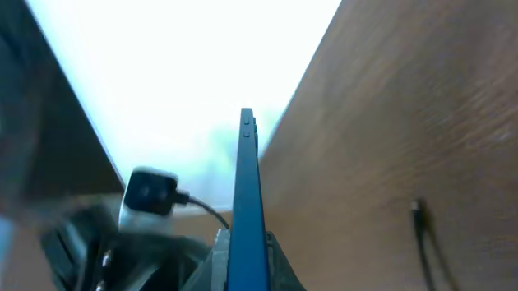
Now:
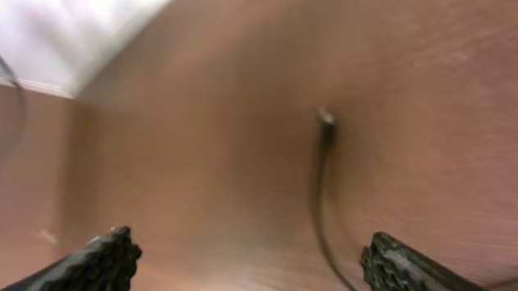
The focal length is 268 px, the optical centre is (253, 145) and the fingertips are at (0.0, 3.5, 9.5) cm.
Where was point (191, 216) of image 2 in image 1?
out of view
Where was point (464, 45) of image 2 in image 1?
[502, 123]
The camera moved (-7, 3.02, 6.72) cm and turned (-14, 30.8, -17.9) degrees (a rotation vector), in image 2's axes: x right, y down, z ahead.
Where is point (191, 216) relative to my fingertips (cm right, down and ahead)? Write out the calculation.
In image 1: out of view, so can't triangulate
Estimated depth ≈ 33.8 cm
Right of the camera = (x − centre x) × depth ÷ focal length = (191 − 253) × 33.8 ÷ 268 = -7.8 cm
Down from the camera = (y − centre y) × depth ÷ focal length = (216 − 145) × 33.8 ÷ 268 = 9.0 cm
From the fingertips = (right, down, depth) − fingertips = (-7.8, 9.0, 33.8) − (0.0, 3.5, 9.5) = (-7.8, 5.5, 24.3) cm
Is that point where the fingertips would close? no
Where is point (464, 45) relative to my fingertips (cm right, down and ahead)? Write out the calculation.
In image 1: (502, 123)
Lens distortion: small
Corrected for the turn = (502, 123) rotated by (14, -30.8, 17.9) degrees = (319, 110)
Disparity in x = 319 − 464 = -145 px
Pixels from centre = 319 − 253 = 66 px
Depth = (focal length × move right − pixels from centre × move ahead) ÷ disparity = (268 × (-7) − 66 × 6.72) ÷ (-145) = (-1876 − 443.52) ÷ (-145) = -2319.52 ÷ (-145) = 16.0 cm
Right of the camera ≈ 12.8 cm
Down from the camera ≈ -6.0 cm
From the fingertips = (right, down, depth) − fingertips = (12.8, -6.0, 16.0) − (0.0, 3.5, 9.5) = (12.8, -9.5, 6.5) cm
Is that point where the fingertips would close? no
